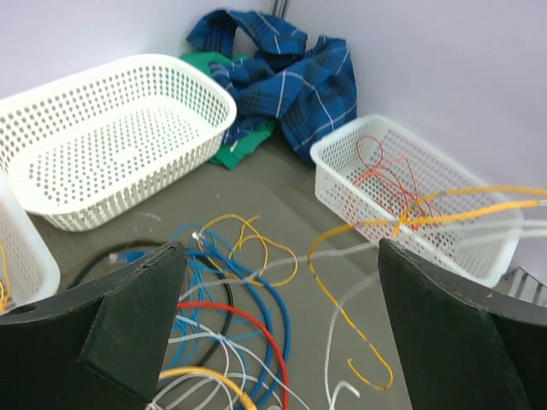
1. Tell me the distance from the camera to the point at [238, 297]. (in centimetres) Reply in plain English.
Somewhere near 46.7 centimetres.
2. Which is farther away in this picture, the point at [297, 14] or the point at [448, 297]? Reply in plain English.
Farther: the point at [297, 14]
3. Please compare the point at [261, 295] and the point at [351, 235] and say which is nearer to the camera. Reply in plain English.
The point at [261, 295], by the look of it.
4. depth of the point at [113, 114]
(in centimetres) Reply in plain English.
The depth is 60.6 centimetres.
5. camera to the point at [71, 13] distance pls
(in centimetres) Reply in plain English.
Roughly 48.2 centimetres from the viewpoint.
6. need distance the point at [238, 297] to the point at [71, 13]
(in centimetres) Reply in plain English.
The distance is about 47.8 centimetres.
